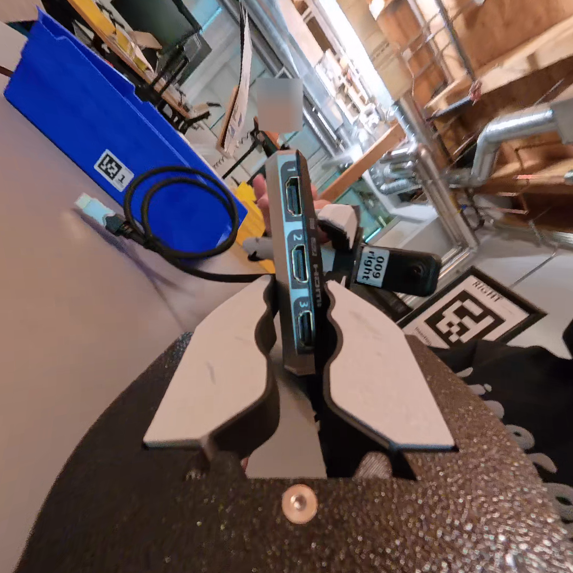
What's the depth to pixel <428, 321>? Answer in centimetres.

Approximately 85.4 centimeters

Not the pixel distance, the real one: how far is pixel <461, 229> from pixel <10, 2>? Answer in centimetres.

Approximately 474.3 centimeters

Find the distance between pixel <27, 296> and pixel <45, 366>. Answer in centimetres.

Approximately 5.5 centimeters

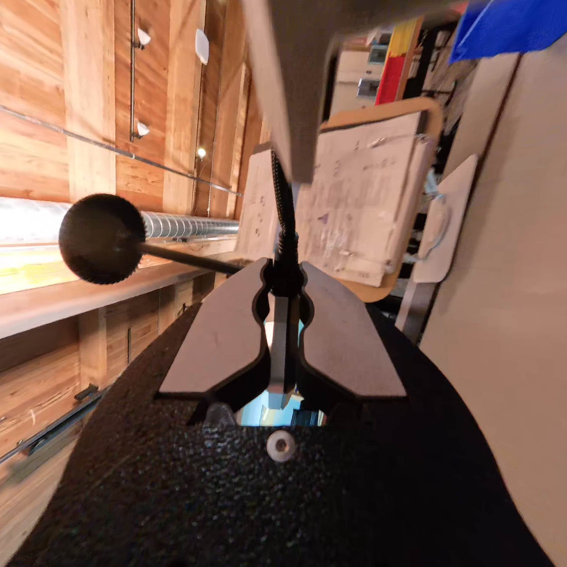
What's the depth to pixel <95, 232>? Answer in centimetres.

Approximately 98.0 centimeters

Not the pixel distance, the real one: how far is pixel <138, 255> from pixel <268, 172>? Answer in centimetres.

Approximately 92.3 centimeters

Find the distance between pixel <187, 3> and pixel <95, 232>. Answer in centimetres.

Approximately 363.8 centimeters

